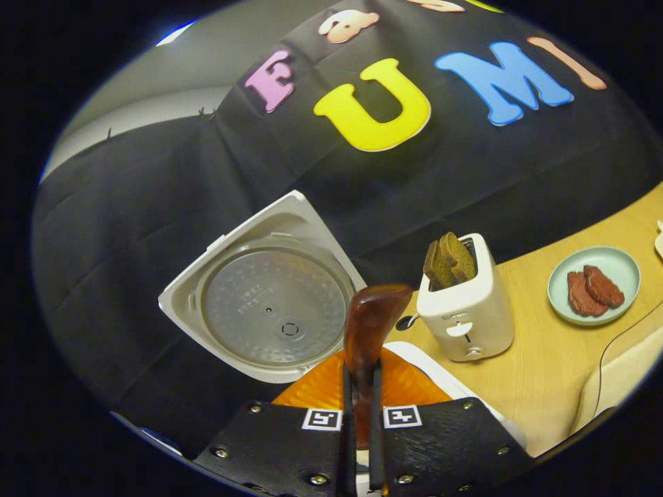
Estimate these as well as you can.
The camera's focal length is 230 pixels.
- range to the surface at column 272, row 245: 237 millimetres
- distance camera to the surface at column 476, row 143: 416 millimetres
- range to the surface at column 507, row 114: 319 millimetres
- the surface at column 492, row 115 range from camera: 349 millimetres
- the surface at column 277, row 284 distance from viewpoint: 250 millimetres
